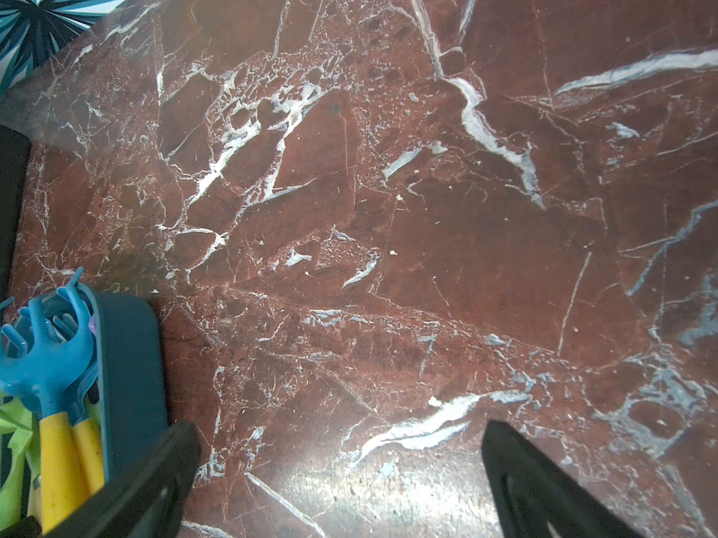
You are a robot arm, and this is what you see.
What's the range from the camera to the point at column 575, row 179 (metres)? 0.198 metres
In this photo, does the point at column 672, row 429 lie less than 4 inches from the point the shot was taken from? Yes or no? no
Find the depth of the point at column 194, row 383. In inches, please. 11.1 inches
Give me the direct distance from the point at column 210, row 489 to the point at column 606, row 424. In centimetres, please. 30.0 centimetres
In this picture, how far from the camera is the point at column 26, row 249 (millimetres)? 425 millimetres
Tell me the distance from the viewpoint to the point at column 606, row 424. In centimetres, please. 18.0 centimetres
